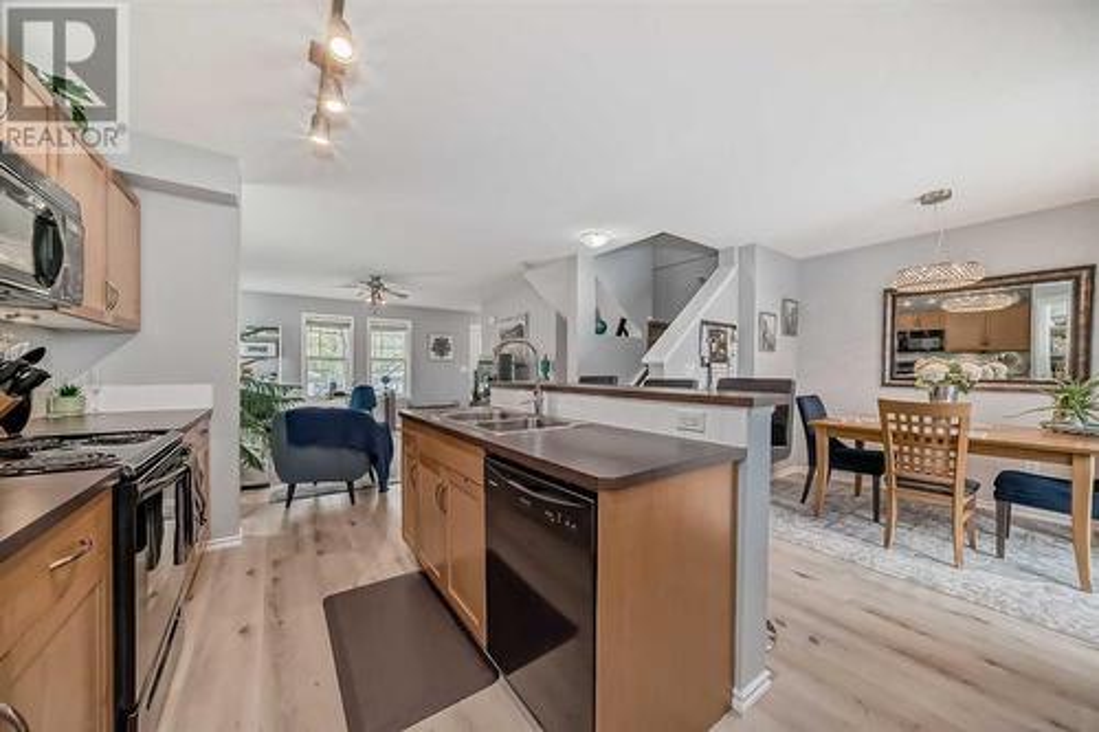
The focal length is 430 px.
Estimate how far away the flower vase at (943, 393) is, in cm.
324.8
